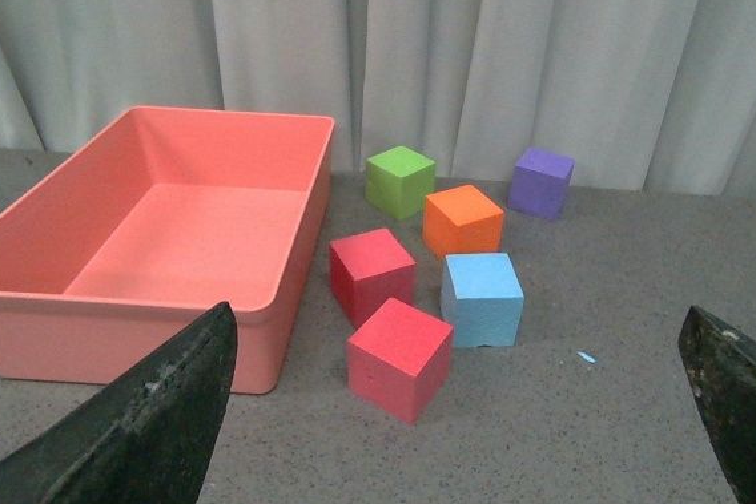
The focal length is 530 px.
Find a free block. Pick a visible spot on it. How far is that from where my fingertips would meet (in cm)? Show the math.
Where the fingertips would meet: pixel (451, 337), depth ~ 10.2 cm
Free block: pixel (398, 354), depth ~ 38.6 cm
Forward = object depth - fingertip depth = 38.6 - 10.2 = 28.4 cm
Right of the fingertips ~ -1.4 cm
Down from the fingertips ~ 7.2 cm
Straight-line distance = sqrt(forward**2 + right**2 + down**2) = sqrt(28.4**2 + (-1.4)**2 + 7.2**2) = 29.3 cm
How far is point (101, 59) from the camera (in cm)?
69.0
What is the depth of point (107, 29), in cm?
67.0
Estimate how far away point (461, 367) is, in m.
0.46
